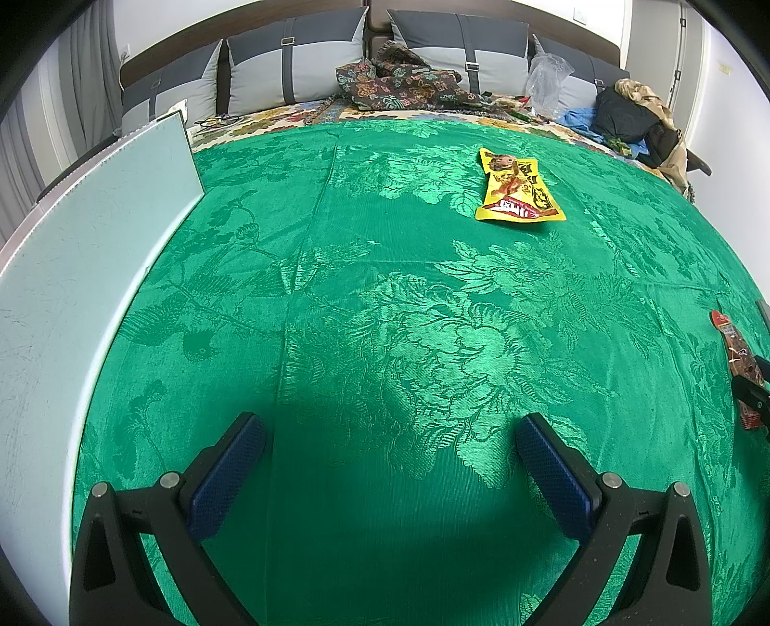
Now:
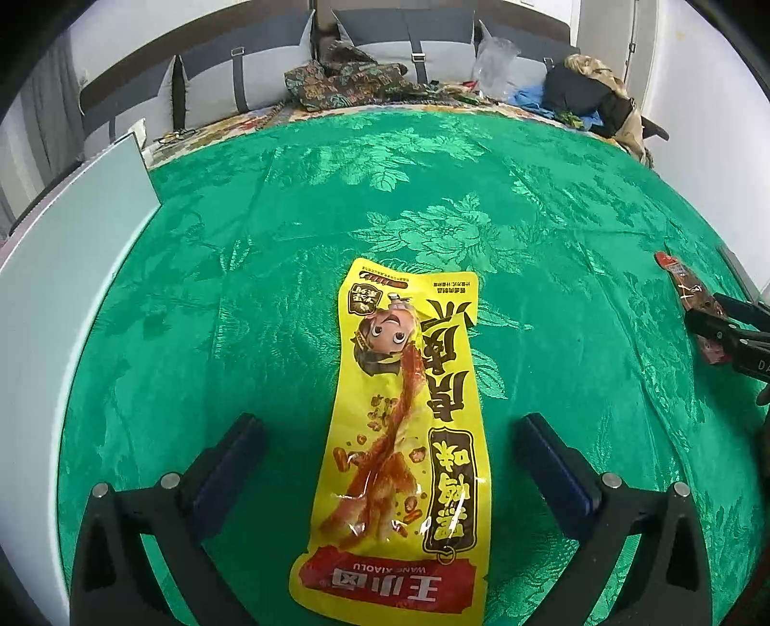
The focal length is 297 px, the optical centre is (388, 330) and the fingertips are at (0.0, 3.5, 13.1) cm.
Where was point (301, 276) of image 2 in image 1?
[385, 312]
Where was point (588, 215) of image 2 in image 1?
[656, 265]
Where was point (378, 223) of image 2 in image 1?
[467, 257]
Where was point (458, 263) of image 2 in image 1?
[551, 315]
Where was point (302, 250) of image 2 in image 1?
[383, 277]
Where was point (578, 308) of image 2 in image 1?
[652, 374]
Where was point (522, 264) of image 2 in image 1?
[607, 322]
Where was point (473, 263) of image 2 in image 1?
[564, 317]
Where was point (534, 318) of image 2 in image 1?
[619, 385]
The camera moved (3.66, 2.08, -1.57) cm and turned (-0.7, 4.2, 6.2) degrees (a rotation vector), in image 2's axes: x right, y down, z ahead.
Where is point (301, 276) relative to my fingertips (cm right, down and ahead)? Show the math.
In image 1: (385, 312)
Lens distortion: too large to triangulate
Depth by eye: about 16.2 cm
Right of the camera: about -5.0 cm
Down from the camera: about -3.1 cm
Offset = (right, down, depth) - fingertips = (-5.0, -3.1, 16.2) - (0.0, 3.5, 13.1) = (-5.0, -6.6, 3.1) cm
Between the fingers? no
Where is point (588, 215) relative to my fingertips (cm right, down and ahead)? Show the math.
In image 1: (656, 265)
Lens distortion: too large to triangulate
Depth by eye: about 21.2 cm
Right of the camera: about 18.4 cm
Down from the camera: about -10.6 cm
Offset = (right, down, depth) - fingertips = (18.4, -10.6, 21.2) - (0.0, 3.5, 13.1) = (18.4, -14.1, 8.1) cm
Between the fingers? no
